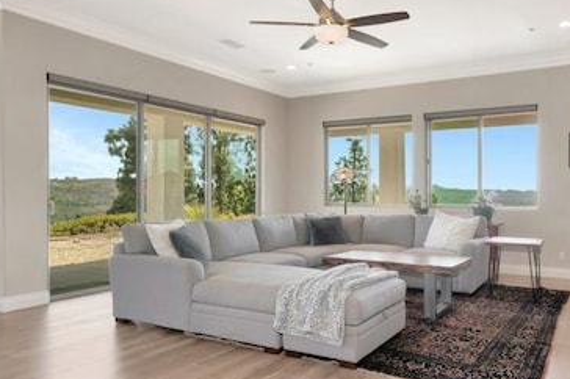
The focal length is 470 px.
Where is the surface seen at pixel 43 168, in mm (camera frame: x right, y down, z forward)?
(-2412, -203, 5084)

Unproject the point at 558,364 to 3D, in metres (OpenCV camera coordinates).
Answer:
(1.76, 1.12, 2.85)

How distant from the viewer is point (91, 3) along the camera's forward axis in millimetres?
4948

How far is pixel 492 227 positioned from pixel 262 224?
301 cm

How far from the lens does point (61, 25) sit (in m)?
5.19

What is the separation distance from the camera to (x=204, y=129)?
7020mm

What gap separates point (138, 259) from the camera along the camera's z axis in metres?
3.98

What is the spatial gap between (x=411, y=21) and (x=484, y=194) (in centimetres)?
284

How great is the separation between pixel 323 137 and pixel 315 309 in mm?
5384

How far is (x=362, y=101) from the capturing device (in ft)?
25.3

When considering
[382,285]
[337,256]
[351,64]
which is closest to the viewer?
[382,285]

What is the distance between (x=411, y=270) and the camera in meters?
3.85

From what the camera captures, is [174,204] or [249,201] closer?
[174,204]

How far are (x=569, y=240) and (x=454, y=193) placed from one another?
5.47 ft

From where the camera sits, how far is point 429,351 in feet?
10.3

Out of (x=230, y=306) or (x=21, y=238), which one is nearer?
(x=230, y=306)

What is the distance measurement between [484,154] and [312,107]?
3044 millimetres

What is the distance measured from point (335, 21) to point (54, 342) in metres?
3.39

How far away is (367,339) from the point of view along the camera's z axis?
3014mm

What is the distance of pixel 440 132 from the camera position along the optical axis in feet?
23.0

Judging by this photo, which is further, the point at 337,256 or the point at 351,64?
the point at 351,64

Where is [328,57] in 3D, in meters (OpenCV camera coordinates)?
(0.62, -1.81, 6.57)

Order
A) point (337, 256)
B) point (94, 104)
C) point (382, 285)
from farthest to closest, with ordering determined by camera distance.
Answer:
point (94, 104) → point (337, 256) → point (382, 285)
